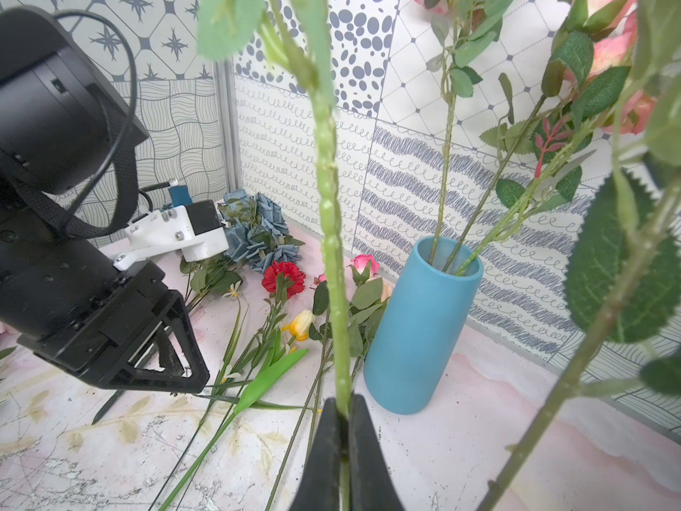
Q: Range to the point at (x=78, y=486)? Measure in centimeters. No need to be exact. Just the number.
A: 28
Q: Say which is more distant from the camera: the point at (x=69, y=180) or the point at (x=118, y=279).
A: point at (x=118, y=279)
Q: Estimate the distance that separates the point at (x=70, y=116) and the point at (x=323, y=375). Measure in centimeters. No need to be exact. Just the number.
A: 37
